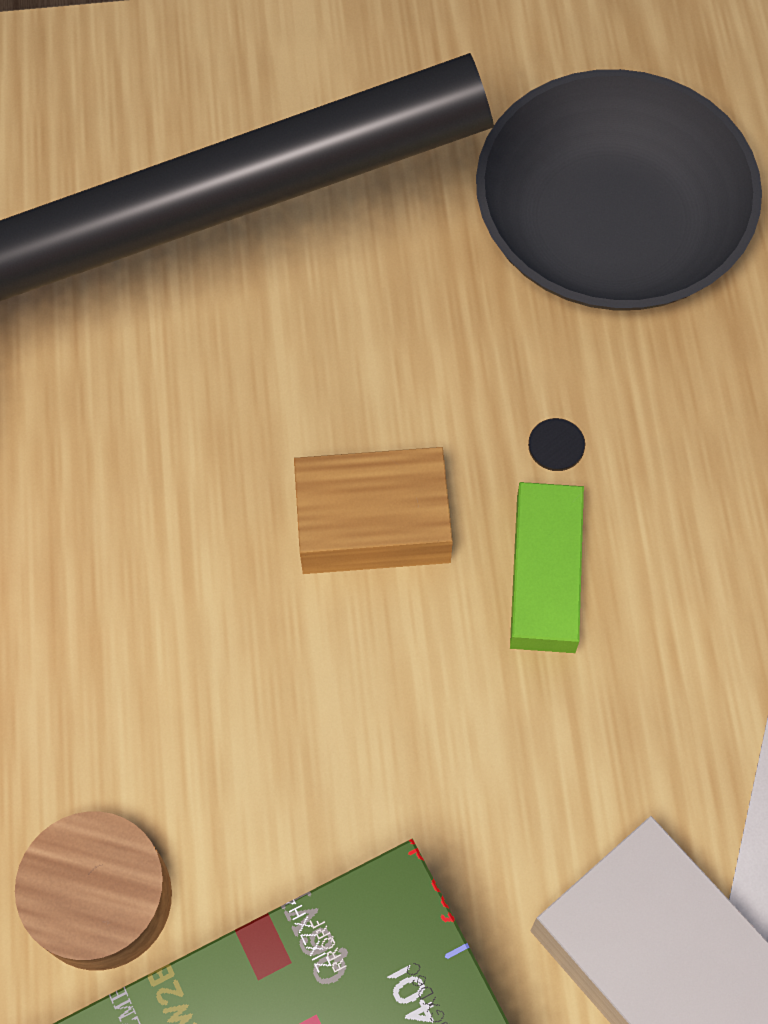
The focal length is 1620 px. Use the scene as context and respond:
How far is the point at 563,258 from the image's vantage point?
0.566 meters

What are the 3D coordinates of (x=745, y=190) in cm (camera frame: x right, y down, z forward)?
(12.4, -11.1, 55.7)

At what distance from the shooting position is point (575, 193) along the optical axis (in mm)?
576

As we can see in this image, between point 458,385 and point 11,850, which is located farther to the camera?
point 458,385

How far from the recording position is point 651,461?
53.9 cm

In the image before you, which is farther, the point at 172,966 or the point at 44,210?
the point at 44,210

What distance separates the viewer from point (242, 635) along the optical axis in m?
0.515

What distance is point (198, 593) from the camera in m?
0.521

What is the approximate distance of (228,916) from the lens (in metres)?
0.480

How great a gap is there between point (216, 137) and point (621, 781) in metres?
0.275

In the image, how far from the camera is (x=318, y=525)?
0.509 m

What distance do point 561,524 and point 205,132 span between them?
20.3cm

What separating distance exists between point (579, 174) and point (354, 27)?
0.107 metres

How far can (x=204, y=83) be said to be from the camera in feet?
1.974

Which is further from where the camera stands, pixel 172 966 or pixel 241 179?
pixel 241 179

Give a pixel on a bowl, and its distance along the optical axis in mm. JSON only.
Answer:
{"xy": [618, 189], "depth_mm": 577}

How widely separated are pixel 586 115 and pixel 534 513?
157 mm

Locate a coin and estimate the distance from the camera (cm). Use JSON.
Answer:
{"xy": [556, 444], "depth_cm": 53.9}

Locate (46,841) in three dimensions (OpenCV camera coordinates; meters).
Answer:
(-0.098, 0.095, 0.468)
